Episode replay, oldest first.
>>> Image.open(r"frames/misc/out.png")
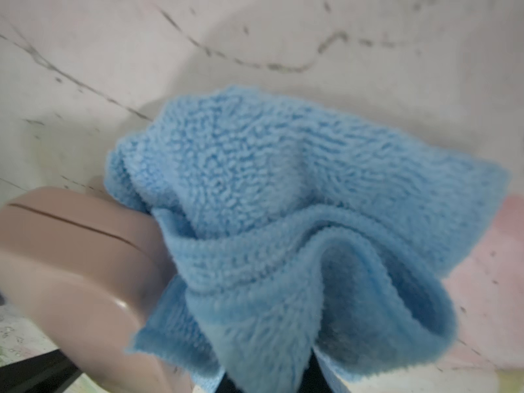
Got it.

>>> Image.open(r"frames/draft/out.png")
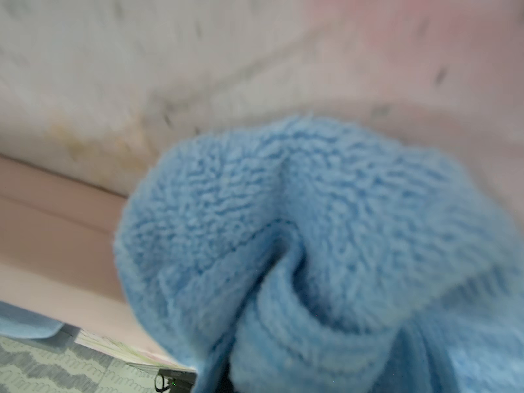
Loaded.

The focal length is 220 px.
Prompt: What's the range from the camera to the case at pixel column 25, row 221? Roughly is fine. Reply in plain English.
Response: 74mm or so.

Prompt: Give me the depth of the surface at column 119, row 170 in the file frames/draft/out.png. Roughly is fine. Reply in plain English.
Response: Roughly 75mm.

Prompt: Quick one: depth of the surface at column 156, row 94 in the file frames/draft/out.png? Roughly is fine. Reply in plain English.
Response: About 53mm.

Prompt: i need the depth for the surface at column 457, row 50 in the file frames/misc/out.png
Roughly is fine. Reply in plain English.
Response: It's about 55mm away.

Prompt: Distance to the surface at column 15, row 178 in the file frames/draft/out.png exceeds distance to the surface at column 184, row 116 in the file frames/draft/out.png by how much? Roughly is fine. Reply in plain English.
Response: Roughly 24mm farther from the camera.

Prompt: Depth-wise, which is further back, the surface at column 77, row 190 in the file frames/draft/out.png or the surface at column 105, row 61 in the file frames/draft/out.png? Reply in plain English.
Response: The farther one is the surface at column 77, row 190 in the file frames/draft/out.png.

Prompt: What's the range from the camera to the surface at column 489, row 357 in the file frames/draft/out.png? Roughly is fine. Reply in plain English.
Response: Roughly 68mm from the viewpoint.

